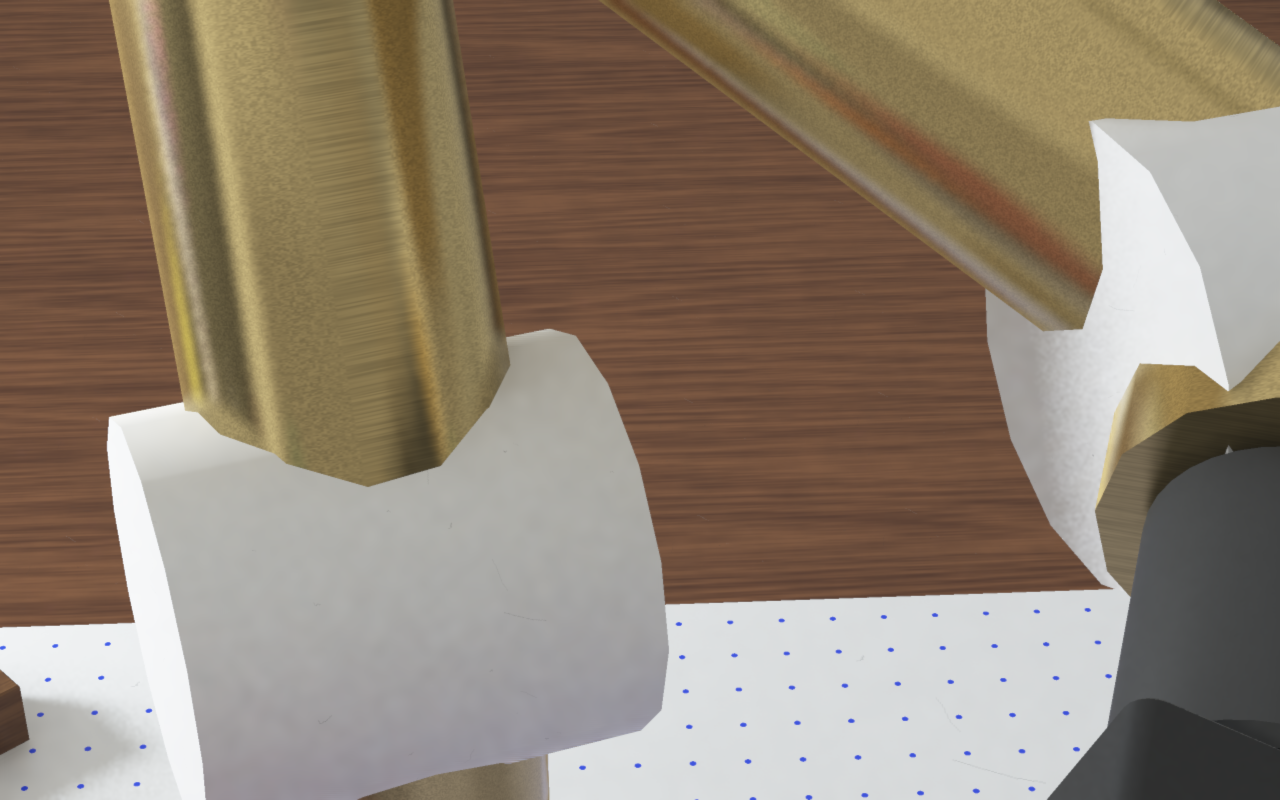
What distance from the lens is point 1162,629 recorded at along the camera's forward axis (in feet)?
1.54

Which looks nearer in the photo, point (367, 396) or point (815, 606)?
point (367, 396)

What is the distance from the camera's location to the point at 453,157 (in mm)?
593

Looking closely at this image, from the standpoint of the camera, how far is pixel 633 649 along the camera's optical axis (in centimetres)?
60.4

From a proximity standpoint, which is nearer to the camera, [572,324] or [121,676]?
[121,676]

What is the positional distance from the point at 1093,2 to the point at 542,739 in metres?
0.22

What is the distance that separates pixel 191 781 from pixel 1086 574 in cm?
156.9

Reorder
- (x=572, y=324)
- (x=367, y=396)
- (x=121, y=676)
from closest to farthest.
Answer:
(x=367, y=396) → (x=121, y=676) → (x=572, y=324)

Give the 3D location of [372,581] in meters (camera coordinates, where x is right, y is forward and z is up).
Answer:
(-0.061, 0.580, -0.041)

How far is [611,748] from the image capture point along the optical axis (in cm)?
82.9

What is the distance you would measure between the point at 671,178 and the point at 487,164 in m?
0.20

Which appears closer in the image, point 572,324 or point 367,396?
point 367,396

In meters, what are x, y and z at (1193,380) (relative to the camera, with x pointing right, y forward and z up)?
(0.108, 0.497, 0.004)

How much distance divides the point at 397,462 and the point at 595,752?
0.862 feet

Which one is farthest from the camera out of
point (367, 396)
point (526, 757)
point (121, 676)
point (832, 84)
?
point (121, 676)

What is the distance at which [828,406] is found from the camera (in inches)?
90.85

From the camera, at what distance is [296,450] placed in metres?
0.59

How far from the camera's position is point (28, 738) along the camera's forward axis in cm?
83.2

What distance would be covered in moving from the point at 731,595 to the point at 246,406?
151.0 centimetres

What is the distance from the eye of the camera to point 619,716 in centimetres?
62.0

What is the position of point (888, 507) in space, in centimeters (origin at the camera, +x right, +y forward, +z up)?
(21.2, 218.0, -9.2)

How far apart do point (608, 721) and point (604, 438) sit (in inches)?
2.79

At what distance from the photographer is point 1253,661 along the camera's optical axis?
1.476ft
